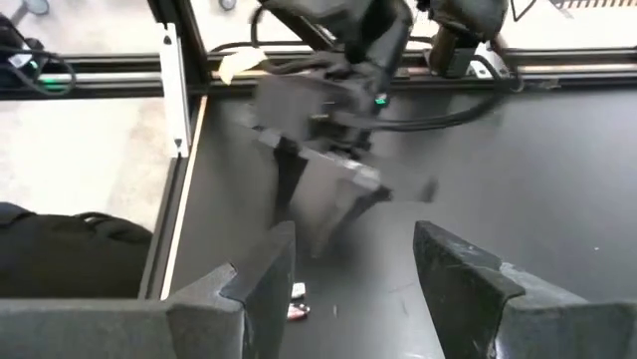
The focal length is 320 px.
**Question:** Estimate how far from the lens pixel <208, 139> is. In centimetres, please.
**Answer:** 40.8 cm

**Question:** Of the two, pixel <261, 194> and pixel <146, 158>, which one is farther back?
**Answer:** pixel <146, 158>

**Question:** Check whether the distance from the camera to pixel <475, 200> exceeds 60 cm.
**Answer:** no

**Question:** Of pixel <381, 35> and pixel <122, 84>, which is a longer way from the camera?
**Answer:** pixel <122, 84>

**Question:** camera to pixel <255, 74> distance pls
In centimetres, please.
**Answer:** 45.8 cm

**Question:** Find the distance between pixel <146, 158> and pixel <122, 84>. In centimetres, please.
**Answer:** 103.5 cm

